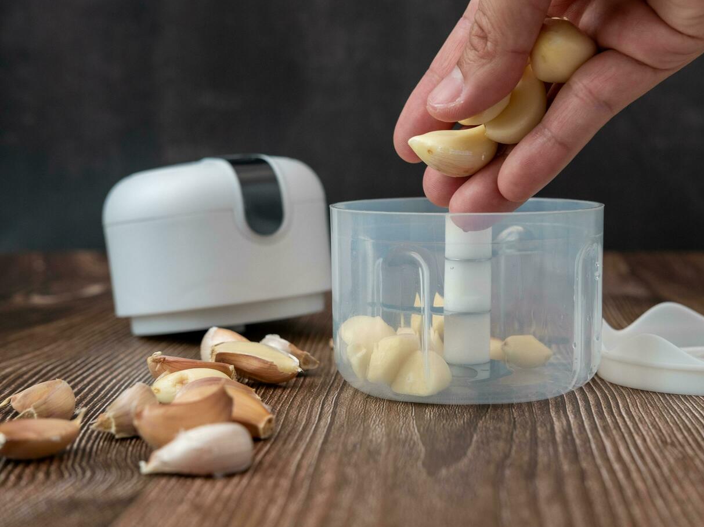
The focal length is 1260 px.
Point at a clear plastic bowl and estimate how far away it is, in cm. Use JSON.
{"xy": [473, 298], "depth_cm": 36.2}
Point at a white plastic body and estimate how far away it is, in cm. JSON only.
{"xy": [214, 249], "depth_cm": 47.6}
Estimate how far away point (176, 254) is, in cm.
47.4
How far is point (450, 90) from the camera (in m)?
0.35
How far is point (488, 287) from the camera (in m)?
0.36
